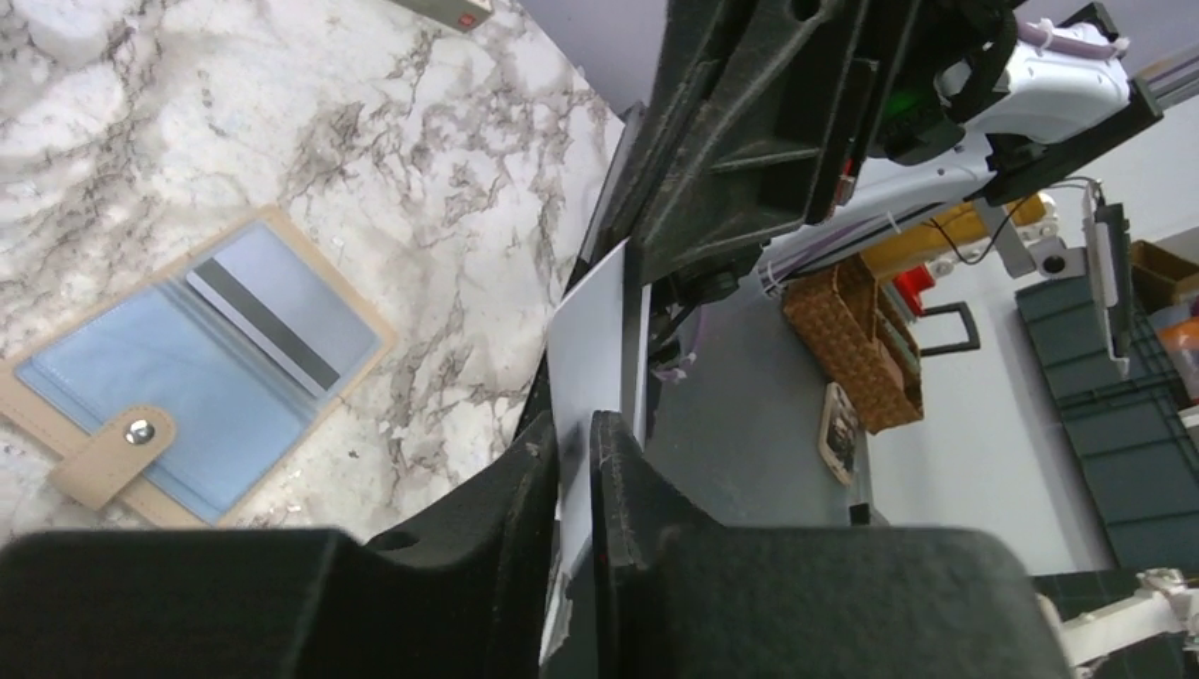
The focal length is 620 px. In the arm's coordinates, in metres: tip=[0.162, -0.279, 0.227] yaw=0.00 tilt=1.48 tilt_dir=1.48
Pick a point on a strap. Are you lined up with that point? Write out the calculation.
Strap: pixel (106, 466)
Spot straight below the gripper: (575, 423)
Error right in the picture ≈ -0.066 m
Error up in the picture ≈ 0.026 m, ignoring height (the point only appears below the landing spot because of the viewpoint)
Picture right, in the arm's axes = (cos(yaw), sin(yaw)) = (cos(0.00), sin(0.00)) = (1.000, 0.000)
Picture up, in the arm's axes = (-sin(yaw), cos(yaw)) = (0.000, 1.000)
Move = error right * picture right + error up * picture up = -0.066 * (1.000, 0.000) + 0.026 * (0.000, 1.000) = (-0.066, 0.026) m
Goal = tip + move = (0.162, -0.279) + (-0.066, 0.026) = (0.096, -0.253) m
Distance to move = sqrt((-0.066)^2 + 0.026^2) = 0.071 m
Lined up (within 0.02 m)? 0.071 >= 0.02, so no
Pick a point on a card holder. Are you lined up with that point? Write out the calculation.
Card holder: pixel (164, 357)
Spot straight below the gripper: (575, 423)
Error right in the picture ≈ -0.062 m
Error up in the picture ≈ 0.084 m
Picture right, in the arm's axes = (cos(yaw), sin(yaw)) = (cos(0.00), sin(0.00)) = (1.000, 0.000)
Picture up, in the arm's axes = (-sin(yaw), cos(yaw)) = (0.000, 1.000)
Move = error right * picture right + error up * picture up = -0.062 * (1.000, 0.000) + 0.084 * (0.000, 1.000) = (-0.062, 0.084) m
Goal = tip + move = (0.162, -0.279) + (-0.062, 0.084) = (0.100, -0.195) m
Distance to move = sqrt((-0.062)^2 + 0.084^2) = 0.104 m
Lined up (within 0.02 m)? 0.104 >= 0.02, so no
